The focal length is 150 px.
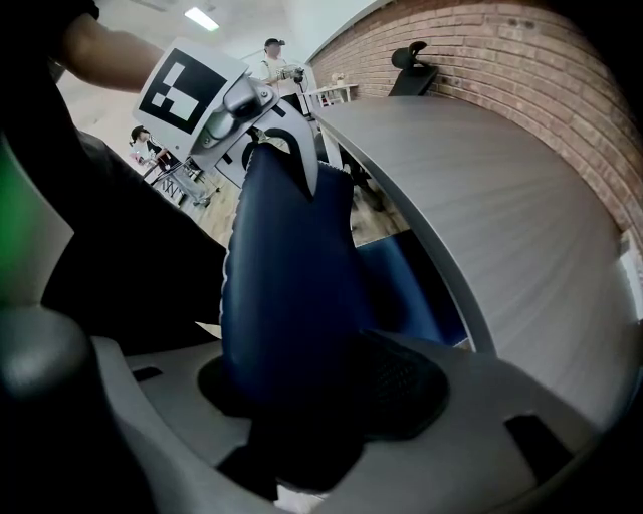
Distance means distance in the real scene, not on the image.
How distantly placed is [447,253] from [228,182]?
2.925 m

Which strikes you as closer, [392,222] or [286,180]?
[286,180]

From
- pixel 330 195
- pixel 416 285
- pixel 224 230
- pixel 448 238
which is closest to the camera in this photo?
pixel 448 238

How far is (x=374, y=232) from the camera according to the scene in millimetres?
1002

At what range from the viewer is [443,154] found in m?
0.154

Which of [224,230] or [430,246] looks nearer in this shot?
[430,246]

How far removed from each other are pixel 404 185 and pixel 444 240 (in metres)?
0.074

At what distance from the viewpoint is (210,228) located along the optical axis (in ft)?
5.219

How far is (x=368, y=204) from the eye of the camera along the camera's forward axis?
1.142m

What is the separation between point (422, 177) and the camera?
0.140 meters

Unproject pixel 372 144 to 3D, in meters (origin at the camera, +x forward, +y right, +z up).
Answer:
(0.200, 0.081, 0.173)

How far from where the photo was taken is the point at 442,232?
0.341 feet

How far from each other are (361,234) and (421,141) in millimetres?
848

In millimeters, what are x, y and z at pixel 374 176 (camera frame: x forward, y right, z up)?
(192, 75, 110)

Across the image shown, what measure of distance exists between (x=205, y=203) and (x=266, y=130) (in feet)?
8.750

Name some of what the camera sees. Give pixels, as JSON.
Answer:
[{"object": "backrest", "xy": [290, 281]}]

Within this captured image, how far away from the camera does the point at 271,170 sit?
0.123 m

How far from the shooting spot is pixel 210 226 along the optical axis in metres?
1.616
